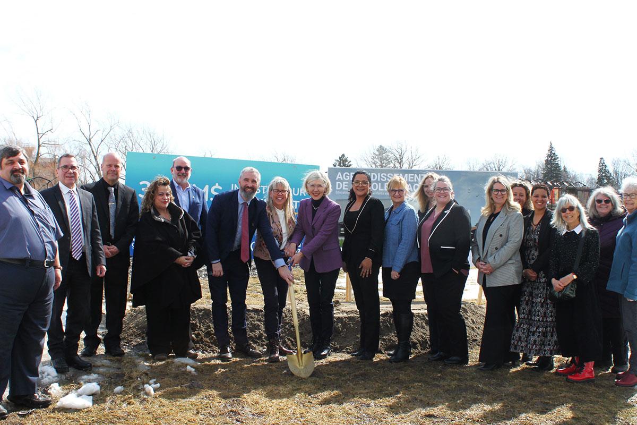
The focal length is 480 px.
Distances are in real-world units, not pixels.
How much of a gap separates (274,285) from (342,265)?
0.76 m

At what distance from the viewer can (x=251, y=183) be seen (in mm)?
5016

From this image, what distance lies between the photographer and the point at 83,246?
14.6 feet

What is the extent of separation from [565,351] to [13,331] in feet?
15.4

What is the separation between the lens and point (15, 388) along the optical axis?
3605 millimetres

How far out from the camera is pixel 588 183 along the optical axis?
242 feet

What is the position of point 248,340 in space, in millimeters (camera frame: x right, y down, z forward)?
(-801, 1471, 5562)

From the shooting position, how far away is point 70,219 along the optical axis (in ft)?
14.4

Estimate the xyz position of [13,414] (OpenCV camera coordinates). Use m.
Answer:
(-2.22, 1.47, 3.53)

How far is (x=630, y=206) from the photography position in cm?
451

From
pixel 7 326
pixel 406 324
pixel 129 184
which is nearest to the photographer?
pixel 7 326

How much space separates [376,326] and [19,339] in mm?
3306

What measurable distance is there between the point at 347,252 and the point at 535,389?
2193mm

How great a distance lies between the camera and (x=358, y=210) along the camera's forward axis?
16.9 feet

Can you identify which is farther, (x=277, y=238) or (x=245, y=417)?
(x=277, y=238)

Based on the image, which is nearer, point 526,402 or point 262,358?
point 526,402

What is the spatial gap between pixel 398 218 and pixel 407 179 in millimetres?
6053

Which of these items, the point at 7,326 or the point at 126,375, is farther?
the point at 126,375

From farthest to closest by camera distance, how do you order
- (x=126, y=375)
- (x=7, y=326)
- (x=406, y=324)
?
(x=406, y=324) > (x=126, y=375) > (x=7, y=326)

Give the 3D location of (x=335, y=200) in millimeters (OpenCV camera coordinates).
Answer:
(400, -277, 11234)

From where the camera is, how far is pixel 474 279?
11.4m

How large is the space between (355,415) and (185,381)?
1604mm

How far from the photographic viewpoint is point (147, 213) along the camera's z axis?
4.86m
